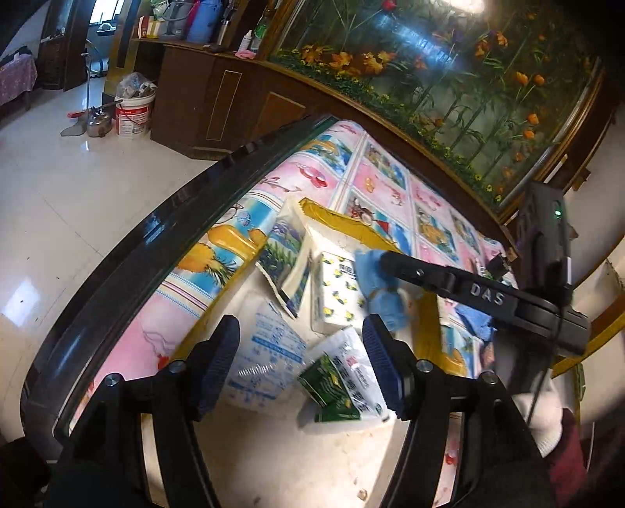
Q: Is the green sachet @ column 332, row 387 out past 10 centimeters from the camera? Yes or no?
A: yes
Q: Next: depth of pixel column 404, row 171 minus depth of pixel column 307, row 437. Answer in centimetres.
A: My estimate is 44.9 centimeters.
Q: Guess how far pixel column 169, row 321 is from the lens. Answer in centimetres.
A: 15.0 centimeters.
Q: Work out how far pixel column 332, row 361 is from the camera's viewpoint. Answer in centimetres.
A: 16.3 centimeters.
Q: what depth is pixel column 502, row 192 at
Answer in centimetres.
A: Somewhere near 111.0 centimeters.
Q: Find the depth of pixel column 359, row 166. Answer in centimetres.
A: I'd estimate 43.8 centimeters.
Q: Work out how far pixel column 502, row 192 is from the green sachet @ column 332, row 387. Answer in centimetres.
A: That's roughly 168.4 centimeters.
